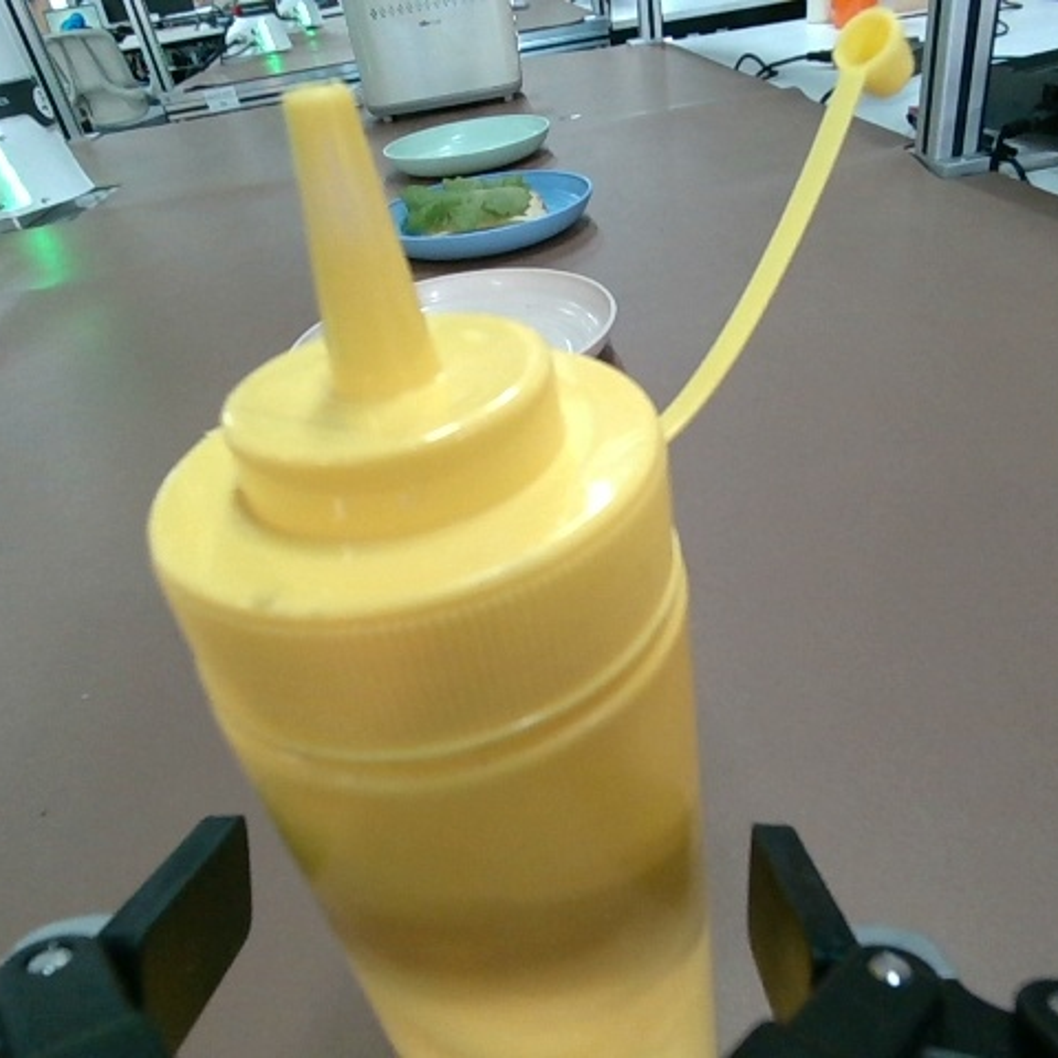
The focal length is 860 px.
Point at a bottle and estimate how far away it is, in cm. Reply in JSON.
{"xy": [417, 563], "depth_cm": 8.0}
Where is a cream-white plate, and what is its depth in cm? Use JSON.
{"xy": [565, 307], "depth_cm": 54.5}
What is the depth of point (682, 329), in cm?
52.3
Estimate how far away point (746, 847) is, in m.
0.23
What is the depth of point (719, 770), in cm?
25.4
